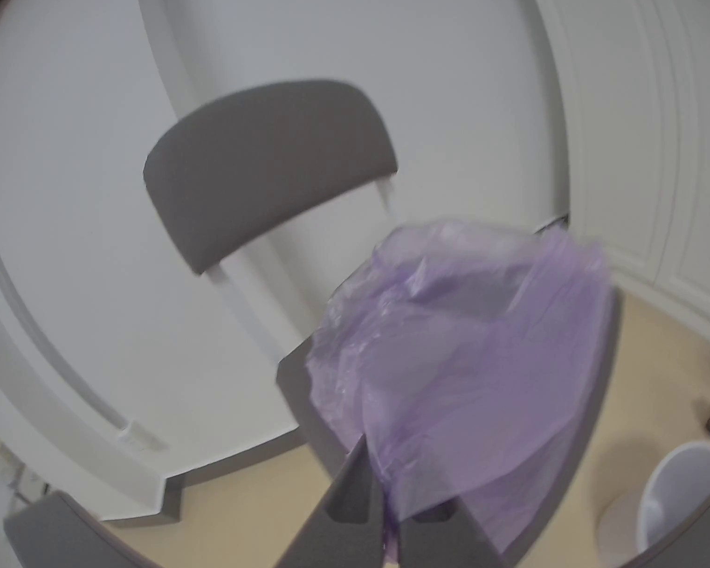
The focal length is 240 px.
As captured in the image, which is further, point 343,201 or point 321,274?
point 321,274

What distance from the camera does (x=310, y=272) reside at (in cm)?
77.2

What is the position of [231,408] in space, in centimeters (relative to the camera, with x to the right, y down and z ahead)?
(-32.7, 31.4, 55.4)

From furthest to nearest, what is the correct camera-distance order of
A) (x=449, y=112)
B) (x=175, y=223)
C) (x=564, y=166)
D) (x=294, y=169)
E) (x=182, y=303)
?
(x=564, y=166) → (x=449, y=112) → (x=182, y=303) → (x=294, y=169) → (x=175, y=223)

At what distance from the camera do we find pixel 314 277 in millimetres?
782

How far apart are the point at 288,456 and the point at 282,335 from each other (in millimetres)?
468

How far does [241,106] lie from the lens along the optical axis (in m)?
0.283

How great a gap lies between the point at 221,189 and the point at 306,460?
0.738 m

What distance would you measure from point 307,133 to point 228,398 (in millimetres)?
602

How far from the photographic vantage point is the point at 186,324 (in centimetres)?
46.9

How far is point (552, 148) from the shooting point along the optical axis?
0.808 meters

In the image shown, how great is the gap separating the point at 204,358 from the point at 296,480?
0.443 meters

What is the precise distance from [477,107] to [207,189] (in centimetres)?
89.2

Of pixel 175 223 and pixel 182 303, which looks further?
pixel 182 303

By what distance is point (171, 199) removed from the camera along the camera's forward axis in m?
0.259

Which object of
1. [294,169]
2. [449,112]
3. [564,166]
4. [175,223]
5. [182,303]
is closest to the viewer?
[175,223]

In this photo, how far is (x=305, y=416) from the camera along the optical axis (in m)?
0.265

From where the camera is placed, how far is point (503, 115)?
2.341ft

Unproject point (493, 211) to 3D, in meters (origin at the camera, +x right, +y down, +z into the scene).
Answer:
(0.548, -0.301, 0.861)

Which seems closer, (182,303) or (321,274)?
(182,303)

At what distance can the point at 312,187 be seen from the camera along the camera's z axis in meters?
0.350

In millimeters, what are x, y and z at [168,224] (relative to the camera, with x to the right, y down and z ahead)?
(-235, -78, 265)

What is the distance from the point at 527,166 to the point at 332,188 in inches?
37.46
